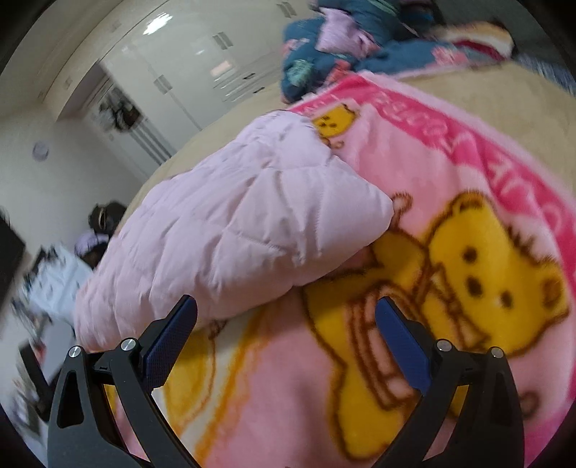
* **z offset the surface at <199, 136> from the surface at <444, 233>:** 1111mm
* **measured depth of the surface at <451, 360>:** 52mm
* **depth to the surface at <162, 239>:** 194mm
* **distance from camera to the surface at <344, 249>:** 151mm
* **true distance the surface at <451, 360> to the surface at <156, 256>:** 230mm
